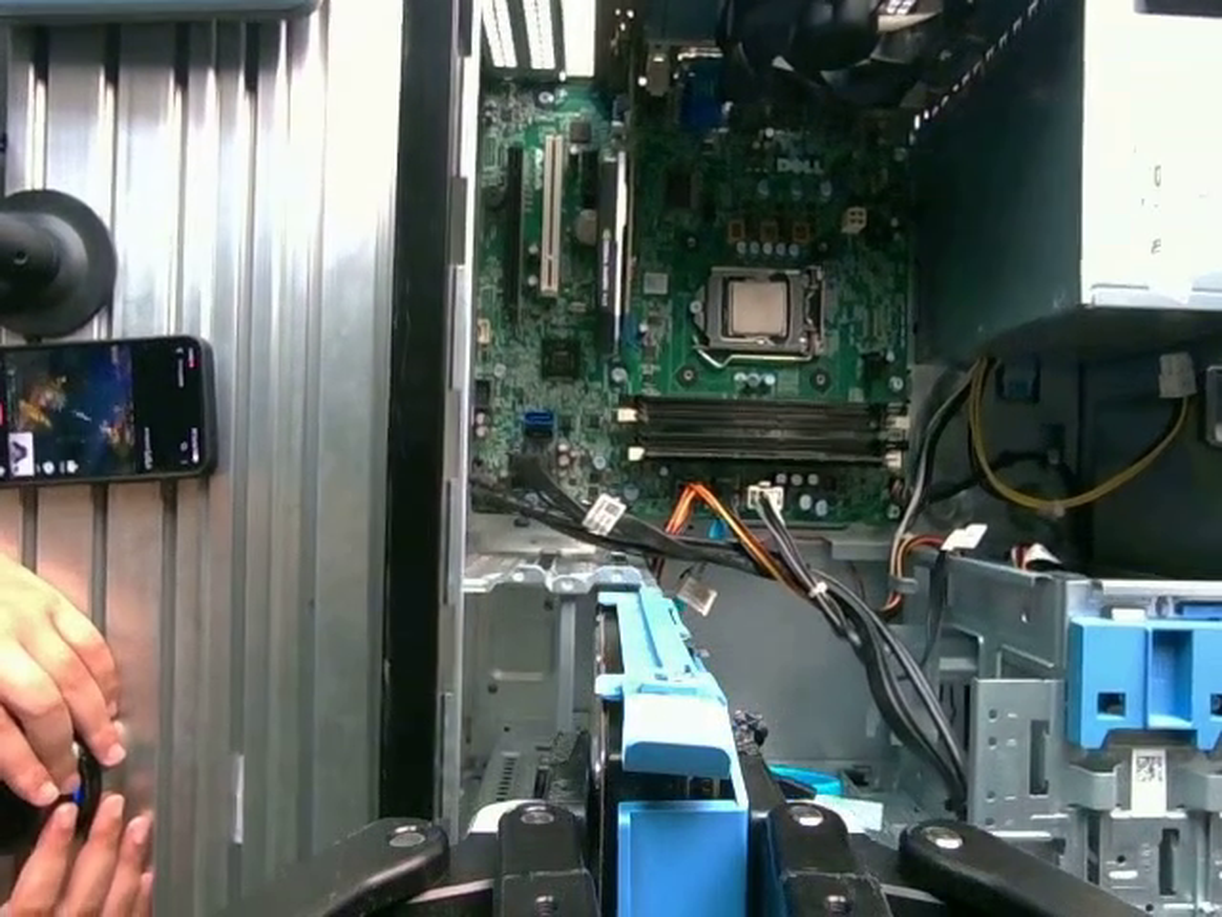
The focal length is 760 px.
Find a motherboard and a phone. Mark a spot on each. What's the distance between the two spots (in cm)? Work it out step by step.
Motherboard: at (694, 281), depth ≈ 42.2 cm
Phone: at (96, 411), depth ≈ 41.5 cm
Difference in the image plane ≈ 34.0 cm
Depth difference = 42.2 − 41.5 = 0.7 cm
Total distance = √(difference in the image plane² + depth difference²) = √(34.0² + 0.7²) = 34.0 cm
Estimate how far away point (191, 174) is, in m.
0.430
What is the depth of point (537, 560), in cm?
36.3
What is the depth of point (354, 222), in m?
0.432
